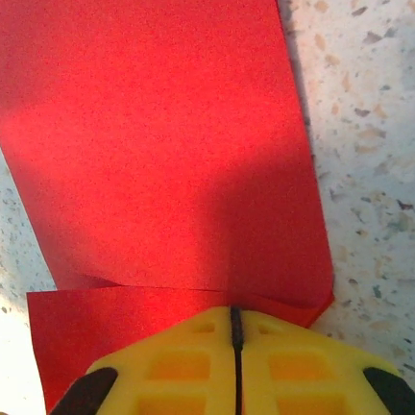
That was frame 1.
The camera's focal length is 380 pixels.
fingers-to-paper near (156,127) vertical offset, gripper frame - 4.6 cm up.
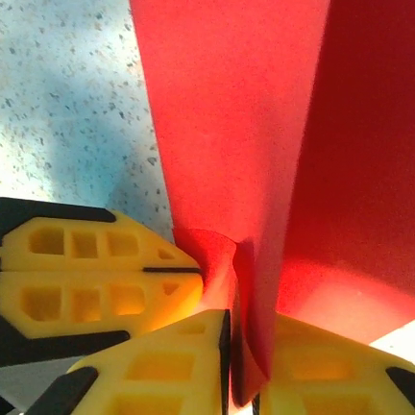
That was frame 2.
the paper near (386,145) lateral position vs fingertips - 3.5 cm right.
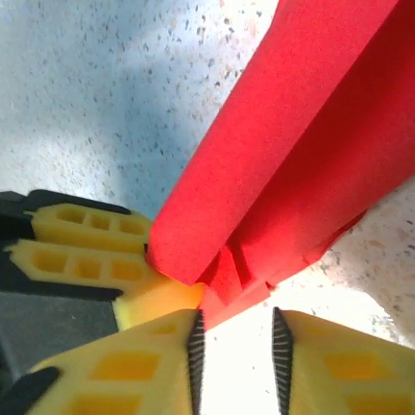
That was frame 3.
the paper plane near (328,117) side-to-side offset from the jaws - 2.0 cm right.
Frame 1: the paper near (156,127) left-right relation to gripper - Left.
